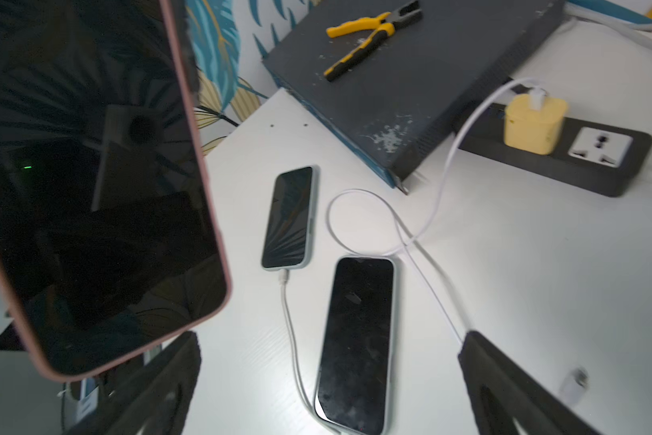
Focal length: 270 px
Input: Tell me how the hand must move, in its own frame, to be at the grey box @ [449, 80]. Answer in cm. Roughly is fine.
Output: right by 14 / up by 5 / forward by 29
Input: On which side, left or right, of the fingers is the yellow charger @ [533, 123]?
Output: right
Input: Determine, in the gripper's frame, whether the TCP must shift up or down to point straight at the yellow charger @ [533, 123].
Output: up
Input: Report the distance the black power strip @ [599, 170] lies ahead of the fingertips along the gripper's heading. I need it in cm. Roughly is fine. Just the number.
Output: 16
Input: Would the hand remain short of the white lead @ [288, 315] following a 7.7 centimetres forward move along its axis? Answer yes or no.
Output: Yes
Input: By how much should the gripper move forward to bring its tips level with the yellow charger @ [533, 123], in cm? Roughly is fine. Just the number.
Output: 18
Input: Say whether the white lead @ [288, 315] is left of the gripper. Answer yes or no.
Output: Yes
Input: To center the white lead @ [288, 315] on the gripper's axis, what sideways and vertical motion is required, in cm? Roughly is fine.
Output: left by 5 / down by 18
